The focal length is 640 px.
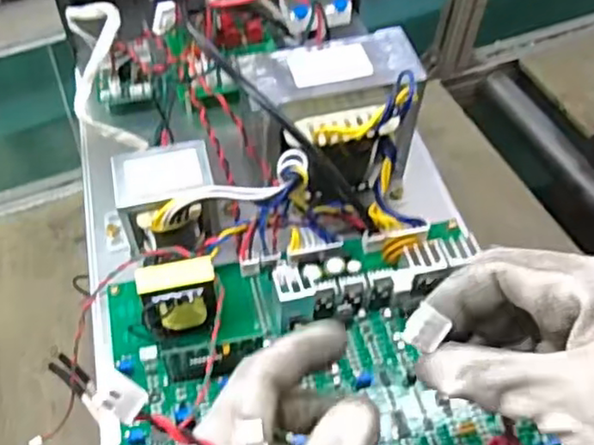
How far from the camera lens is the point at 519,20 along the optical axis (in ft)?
3.640

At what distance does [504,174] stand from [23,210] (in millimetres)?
650

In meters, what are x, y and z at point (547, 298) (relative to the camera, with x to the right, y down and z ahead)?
(0.090, 0.028, 0.254)

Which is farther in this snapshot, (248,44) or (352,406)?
(248,44)

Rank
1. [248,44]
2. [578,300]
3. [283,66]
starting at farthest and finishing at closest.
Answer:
[248,44]
[283,66]
[578,300]

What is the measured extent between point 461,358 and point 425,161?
0.917ft

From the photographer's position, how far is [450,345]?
268mm

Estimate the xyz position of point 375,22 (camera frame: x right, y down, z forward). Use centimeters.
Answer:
(12.3, -32.9, 108.6)

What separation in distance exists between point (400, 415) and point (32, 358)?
51.7 centimetres

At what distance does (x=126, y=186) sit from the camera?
0.427 metres

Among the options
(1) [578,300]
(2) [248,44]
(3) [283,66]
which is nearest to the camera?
(1) [578,300]

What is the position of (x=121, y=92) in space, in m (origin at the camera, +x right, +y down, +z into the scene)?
(-0.147, -0.109, 0.520)

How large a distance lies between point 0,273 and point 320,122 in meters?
0.556

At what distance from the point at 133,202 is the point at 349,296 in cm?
15.4

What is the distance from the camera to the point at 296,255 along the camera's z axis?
42.7 centimetres

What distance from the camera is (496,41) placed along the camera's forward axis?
1.094m

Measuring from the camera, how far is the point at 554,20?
110.2 centimetres

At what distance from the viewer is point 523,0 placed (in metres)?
1.087

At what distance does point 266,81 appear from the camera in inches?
16.45

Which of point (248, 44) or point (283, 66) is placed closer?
point (283, 66)

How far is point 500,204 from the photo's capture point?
865mm

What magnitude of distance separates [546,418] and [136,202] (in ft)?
0.911
